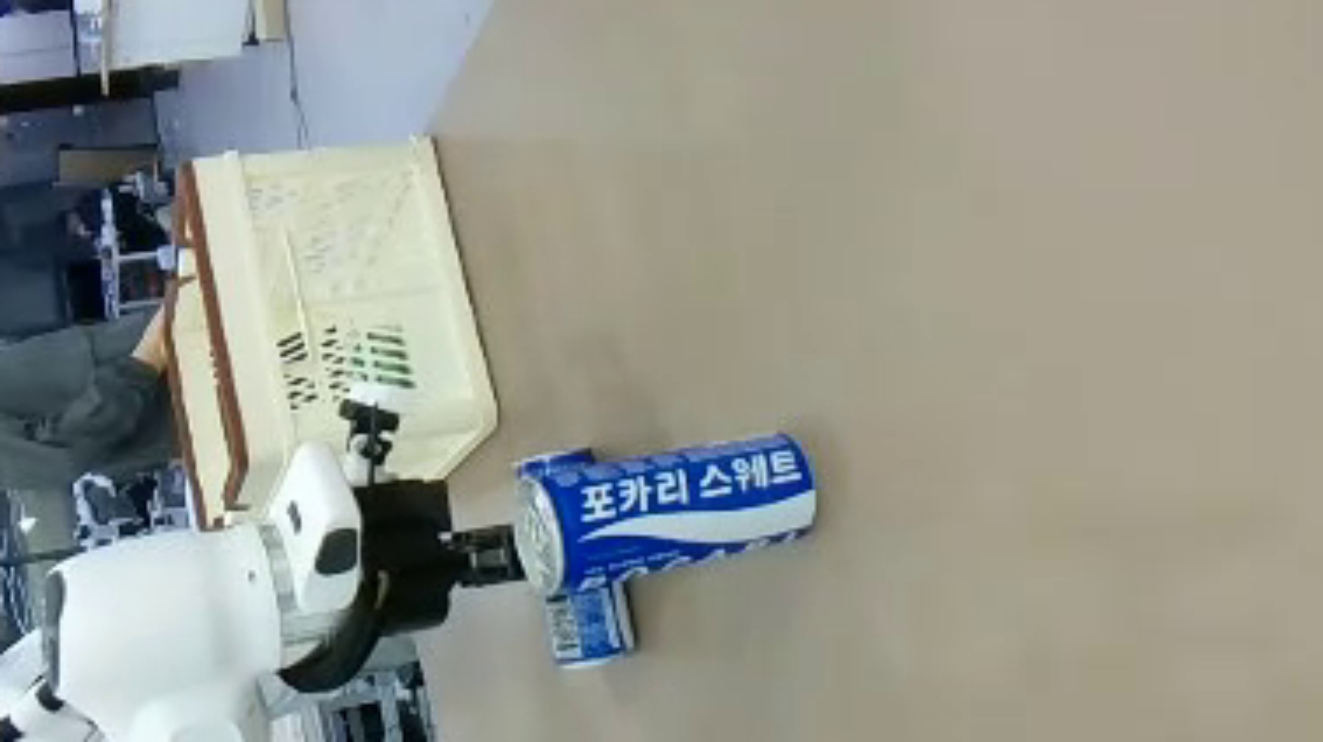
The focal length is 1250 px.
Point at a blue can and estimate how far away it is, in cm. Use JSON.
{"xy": [603, 523], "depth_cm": 54.2}
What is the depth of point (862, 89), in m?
0.483
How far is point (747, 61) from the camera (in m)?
0.559
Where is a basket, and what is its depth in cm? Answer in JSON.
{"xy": [323, 285], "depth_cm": 93.0}
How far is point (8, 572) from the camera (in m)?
5.594
